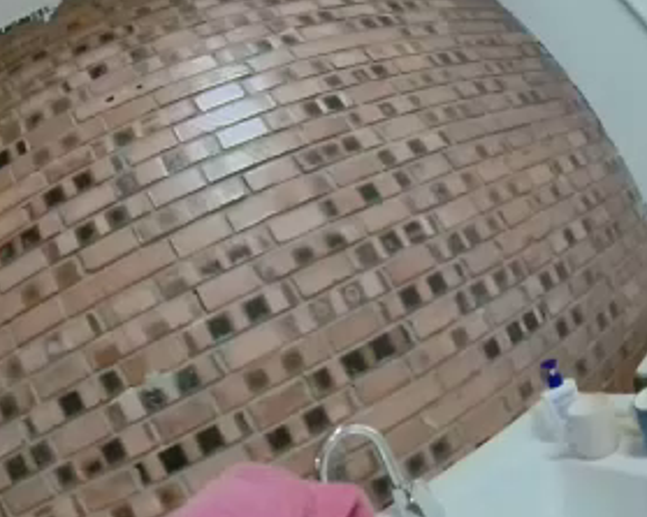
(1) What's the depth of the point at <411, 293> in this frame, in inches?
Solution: 29.7
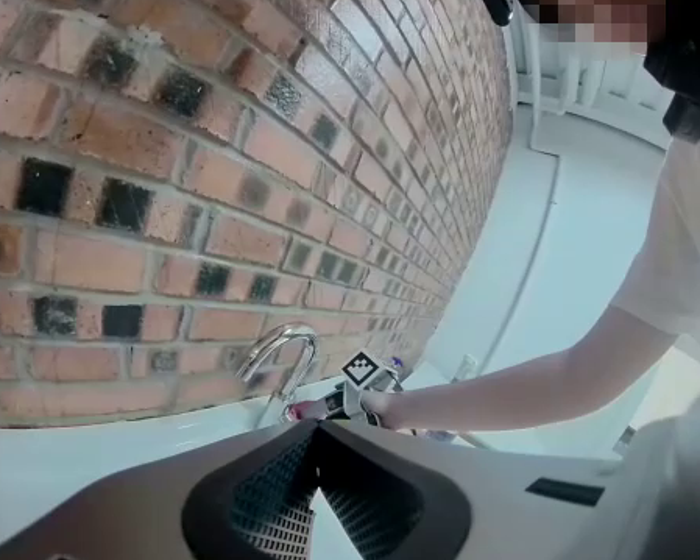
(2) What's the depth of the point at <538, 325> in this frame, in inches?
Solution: 48.5
